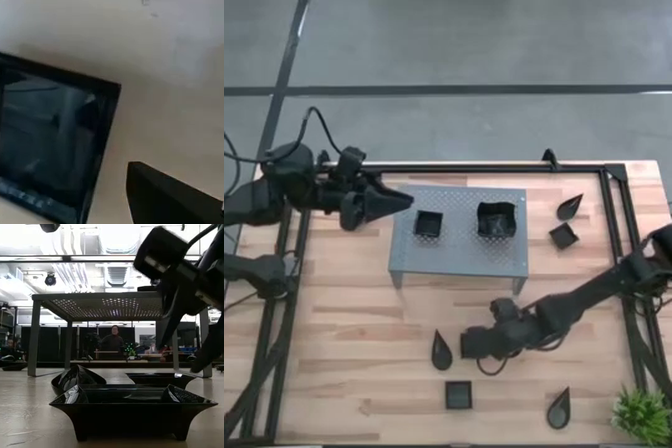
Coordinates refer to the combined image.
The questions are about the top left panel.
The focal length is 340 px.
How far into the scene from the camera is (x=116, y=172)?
137mm

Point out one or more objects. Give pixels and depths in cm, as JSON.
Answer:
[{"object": "square plate", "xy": [40, 138], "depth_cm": 13.3}]

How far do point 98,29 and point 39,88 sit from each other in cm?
3.1

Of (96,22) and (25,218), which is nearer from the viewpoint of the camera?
(96,22)

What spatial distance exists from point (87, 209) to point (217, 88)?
67mm

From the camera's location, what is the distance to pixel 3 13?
0.445 feet

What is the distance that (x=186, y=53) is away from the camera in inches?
4.70

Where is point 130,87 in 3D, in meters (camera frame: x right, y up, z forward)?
(0.006, 0.009, 0.127)

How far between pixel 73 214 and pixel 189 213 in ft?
0.236

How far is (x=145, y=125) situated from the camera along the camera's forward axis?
12.9 centimetres

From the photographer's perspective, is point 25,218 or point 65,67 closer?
point 65,67

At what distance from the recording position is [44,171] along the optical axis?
0.448 ft

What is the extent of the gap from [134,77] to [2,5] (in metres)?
0.062

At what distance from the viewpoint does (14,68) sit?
0.128 meters

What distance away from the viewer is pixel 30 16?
0.132 m

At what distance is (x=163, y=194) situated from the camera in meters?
0.088

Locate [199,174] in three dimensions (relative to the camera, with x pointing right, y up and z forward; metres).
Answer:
(0.030, -0.022, 0.128)
